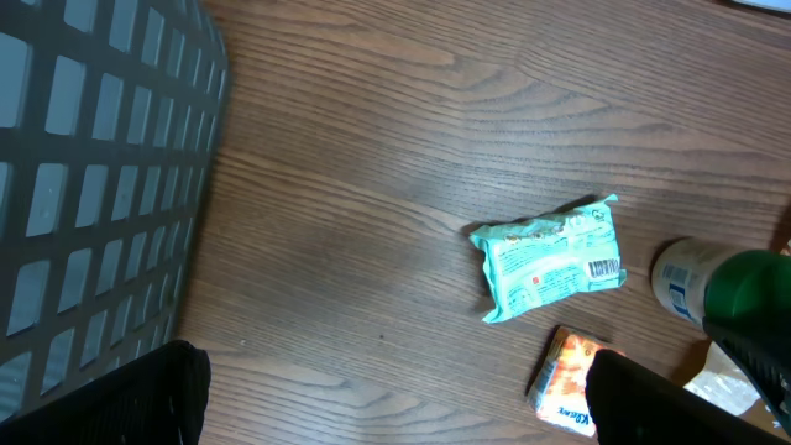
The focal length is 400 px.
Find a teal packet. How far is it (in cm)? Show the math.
Location: (553, 257)
Edges: (486, 275), (616, 243)
Size in the image = √((616 - 486)² + (275 - 243)²) = 134 px
Physical size ≈ 10.8 cm
Depth = focal length × physical size / size in the image = 400 × 10.8 / 134 = 32.2 cm
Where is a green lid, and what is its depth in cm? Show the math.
Location: (748, 291)
Edges: (747, 251), (747, 315)
Size in the image = 315 - 251 = 64 px
Physical size ≈ 4.2 cm
Depth = focal length × physical size / size in the image = 400 × 4.2 / 64 = 26.2 cm
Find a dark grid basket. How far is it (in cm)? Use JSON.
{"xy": [116, 78], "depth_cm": 16.0}
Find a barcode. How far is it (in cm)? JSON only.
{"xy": [602, 267], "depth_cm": 31.8}
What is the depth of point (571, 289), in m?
0.320
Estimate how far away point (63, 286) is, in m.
0.158
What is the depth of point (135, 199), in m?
0.196
